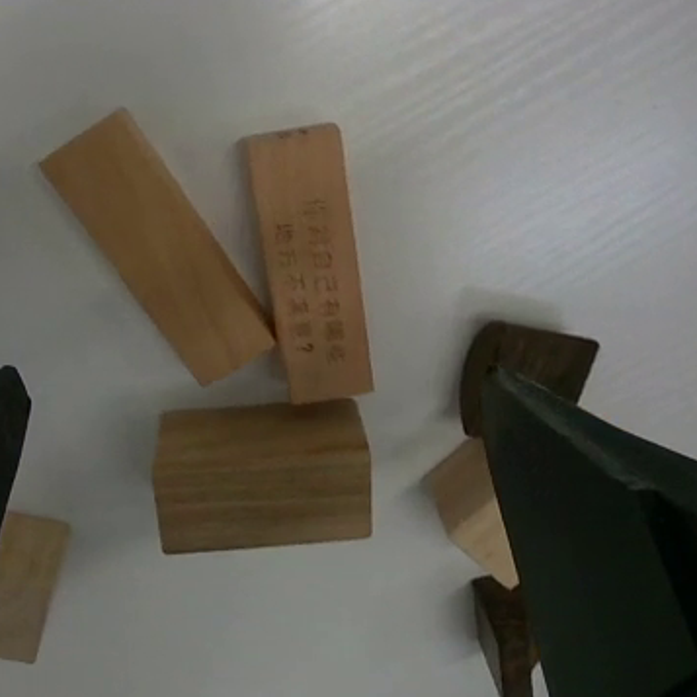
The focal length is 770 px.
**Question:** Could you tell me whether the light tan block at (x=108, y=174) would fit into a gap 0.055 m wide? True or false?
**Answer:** true

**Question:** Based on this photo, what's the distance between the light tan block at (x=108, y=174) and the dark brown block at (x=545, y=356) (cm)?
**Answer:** Close to 12.9 cm.

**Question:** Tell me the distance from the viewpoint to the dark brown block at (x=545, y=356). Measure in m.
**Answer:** About 0.215 m from the camera.

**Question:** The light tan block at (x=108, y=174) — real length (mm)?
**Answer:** Around 74 mm long.

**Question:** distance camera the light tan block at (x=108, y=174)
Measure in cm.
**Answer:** About 19.2 cm from the camera.

